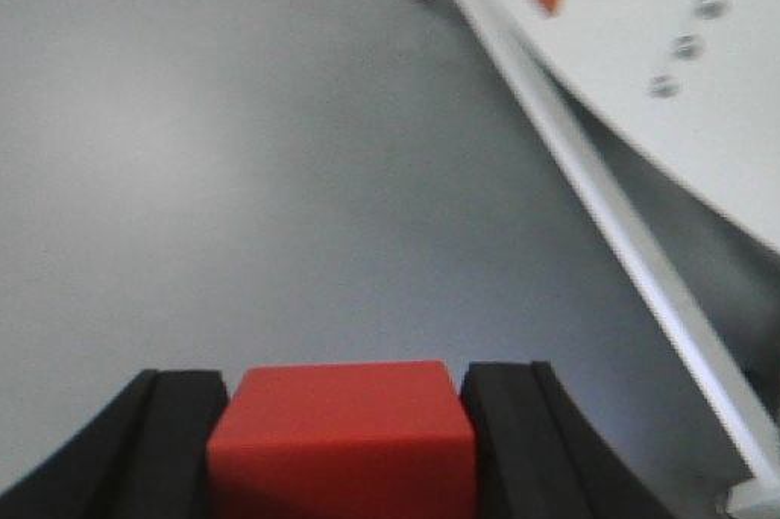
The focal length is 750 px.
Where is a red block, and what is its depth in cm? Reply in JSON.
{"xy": [343, 484], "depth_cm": 10.3}
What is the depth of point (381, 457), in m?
0.102
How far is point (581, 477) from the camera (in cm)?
9.0
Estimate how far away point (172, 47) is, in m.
1.469
